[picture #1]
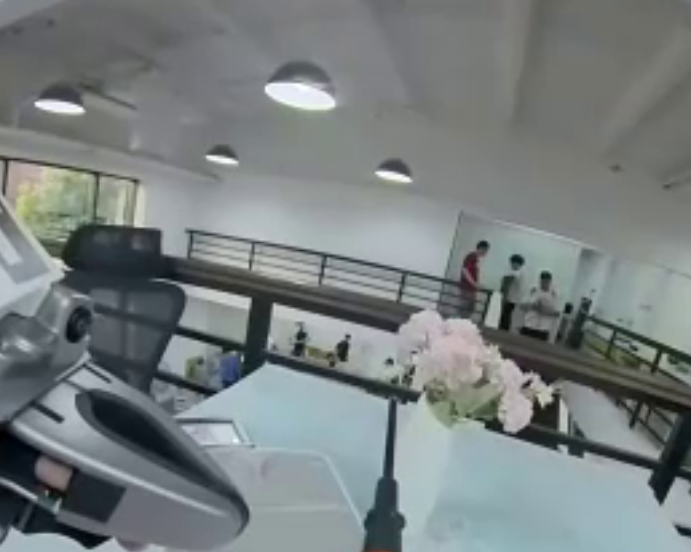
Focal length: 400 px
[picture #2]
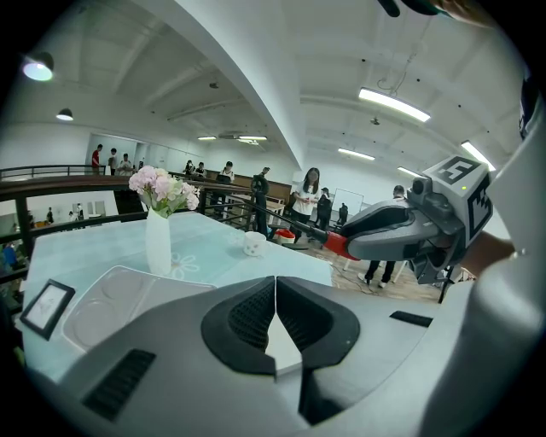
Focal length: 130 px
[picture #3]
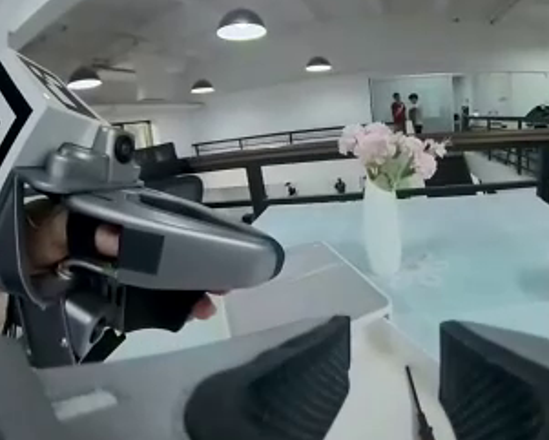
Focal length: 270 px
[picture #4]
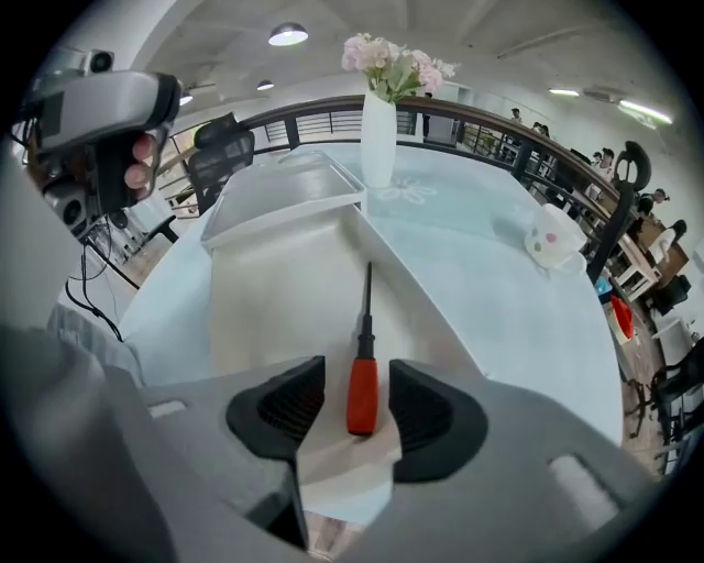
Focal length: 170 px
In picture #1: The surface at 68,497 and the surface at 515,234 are five hundred ninety-seven centimetres apart.
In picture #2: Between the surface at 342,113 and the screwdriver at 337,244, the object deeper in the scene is the surface at 342,113.
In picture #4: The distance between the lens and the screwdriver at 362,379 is twelve centimetres.
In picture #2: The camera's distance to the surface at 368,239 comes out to twelve centimetres.
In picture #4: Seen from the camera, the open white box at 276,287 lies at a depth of nineteen centimetres.
